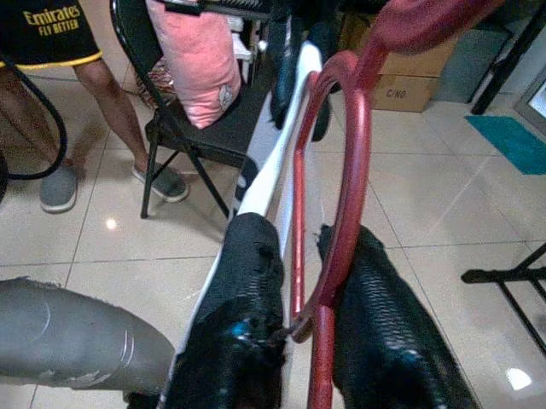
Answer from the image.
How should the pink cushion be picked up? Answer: Pinch its soft fabric gently
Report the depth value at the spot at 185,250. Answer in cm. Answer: Approximately 108.2 cm
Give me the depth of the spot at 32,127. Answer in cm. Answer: Approximately 111.1 cm
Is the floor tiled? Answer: Yes, with pale tiles
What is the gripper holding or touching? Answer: A red hanger
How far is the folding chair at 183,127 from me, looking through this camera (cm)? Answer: Approximately 95.6 cm
